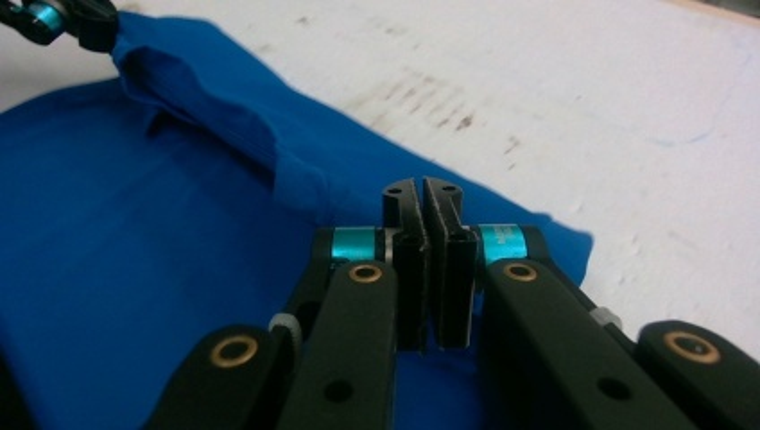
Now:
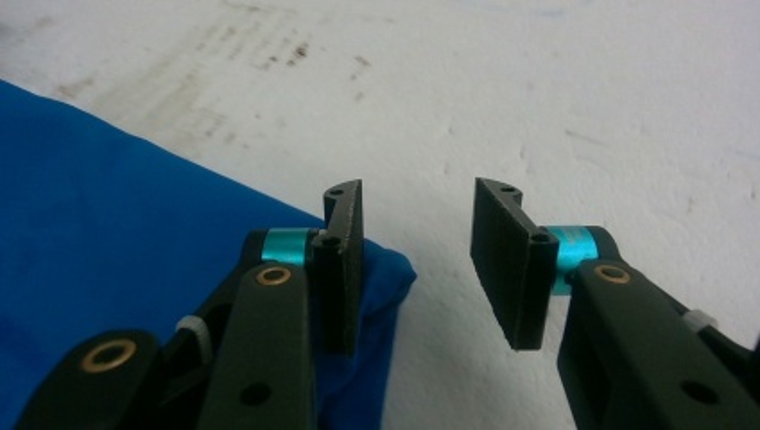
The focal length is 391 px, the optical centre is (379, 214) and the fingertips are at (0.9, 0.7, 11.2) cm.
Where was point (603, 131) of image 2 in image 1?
[698, 240]
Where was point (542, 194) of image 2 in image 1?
[647, 273]
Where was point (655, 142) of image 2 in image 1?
[739, 257]
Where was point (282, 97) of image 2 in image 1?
[452, 151]
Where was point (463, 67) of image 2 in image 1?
[592, 165]
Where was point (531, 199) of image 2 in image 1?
[639, 273]
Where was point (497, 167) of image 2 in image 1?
[615, 244]
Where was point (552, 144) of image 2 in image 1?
[659, 239]
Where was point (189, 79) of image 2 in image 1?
[378, 119]
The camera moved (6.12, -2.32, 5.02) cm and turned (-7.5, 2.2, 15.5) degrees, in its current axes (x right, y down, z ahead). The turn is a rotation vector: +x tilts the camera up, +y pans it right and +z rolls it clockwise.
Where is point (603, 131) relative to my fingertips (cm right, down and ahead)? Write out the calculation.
Same point in image 1: (698, 240)
Lens distortion: small
With the camera's turn undone = (698, 240) rotated by (7.5, -2.2, -15.5) degrees = (667, 106)
Shift in x = 667 - 603 = 64 px
Pixels from centre = 667 - 379 = 288 px
Depth = (focal length * move right - pixels from centre * move ahead) / shift = (391 * 6.12 - 288 * 5.02) / 64 = (2392.92 - 1445.76) / 64 = 947.16 / 64 = 14.8 cm
Right of the camera = (x - centre x) * depth / focal length = (603 - 379) * 14.8 / 391 = 8.5 cm
Down from the camera = (y - centre y) * depth / focal length = (131 - 214) * 14.8 / 391 = -3.1 cm
Offset = (right, down, depth) - fingertips = (8.5, -3.1, 14.8) - (0.9, 0.7, 11.2) = (7.6, -3.8, 3.6) cm
If I closed now, would that point be between the fingertips? no
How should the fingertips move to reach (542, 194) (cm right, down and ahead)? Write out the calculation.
Same point in image 1: (647, 273)
Lens distortion: small
With the camera's turn undone = (647, 273) rotated by (7.5, -2.2, -15.5) degrees = (625, 151)
Shift in x = 625 - 542 = 83 px
Pixels from centre = 625 - 379 = 246 px
Depth = (focal length * move right - pixels from centre * move ahead) / shift = (391 * 6.12 - 246 * 5.02) / 83 = (2392.92 - 1234.92) / 83 = 1158 / 83 = 14.0 cm
Right of the camera = (x - centre x) * depth / focal length = (542 - 379) * 14.0 / 391 = 5.8 cm
Down from the camera = (y - centre y) * depth / focal length = (194 - 214) * 14.0 / 391 = -0.7 cm
Offset = (right, down, depth) - fingertips = (5.8, -0.7, 14.0) - (0.9, 0.7, 11.2) = (4.9, -1.4, 2.8) cm
If I closed now, would that point be between the fingertips? no
